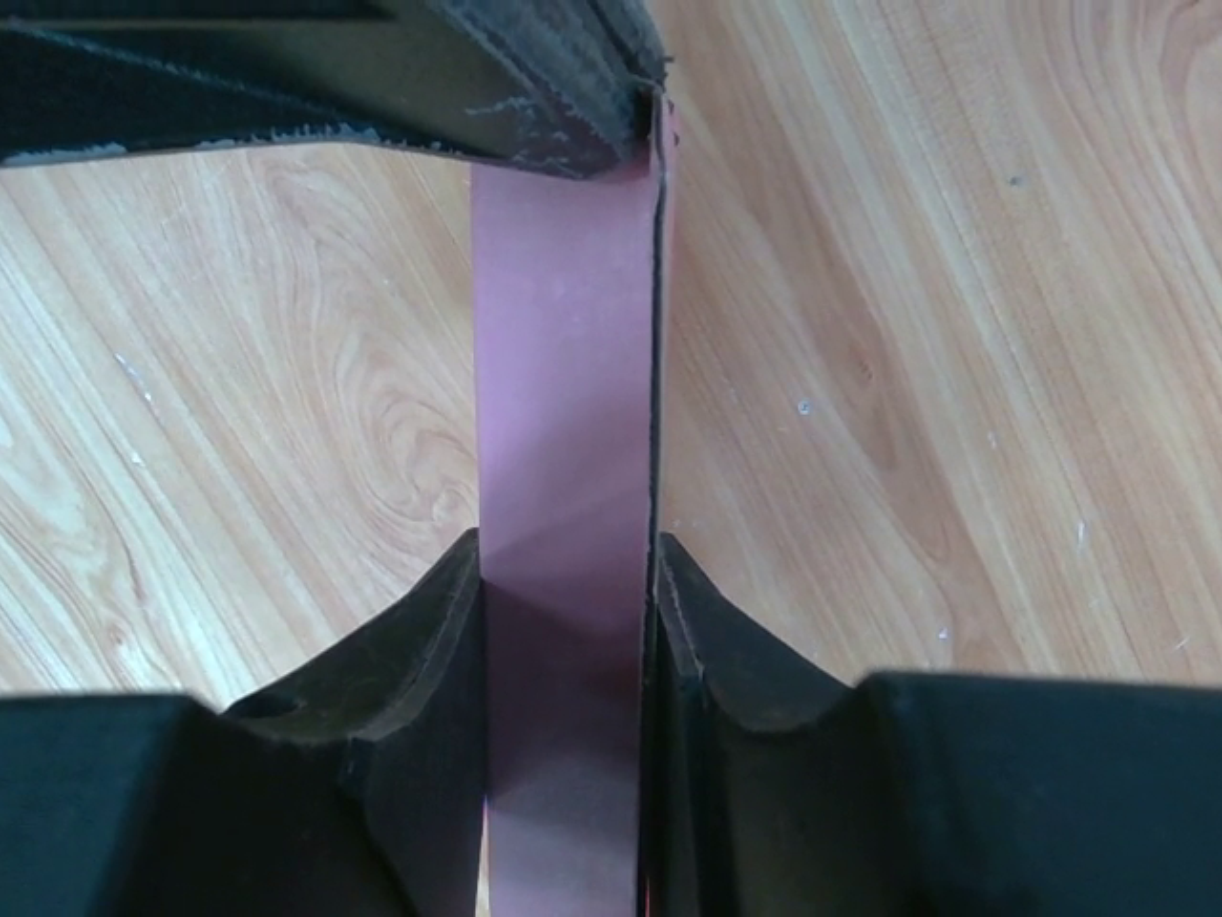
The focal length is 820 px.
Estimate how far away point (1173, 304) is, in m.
0.18
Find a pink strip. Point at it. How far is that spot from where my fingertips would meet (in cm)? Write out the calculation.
Where the fingertips would meet: pixel (531, 553), depth: about 14.9 cm
Pink strip: pixel (569, 258), depth: about 10.0 cm
Forward = object depth - fingertip depth = 10.0 - 14.9 = -4.9 cm
Right of the fingertips: about 0.7 cm
Down from the fingertips: about -4.2 cm
Distance = sqrt(forward^2 + right^2 + down^2) = sqrt((-4.9)^2 + 0.7^2 + (-4.2)^2) = 6.5 cm
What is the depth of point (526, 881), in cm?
12.4
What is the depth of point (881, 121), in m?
0.17
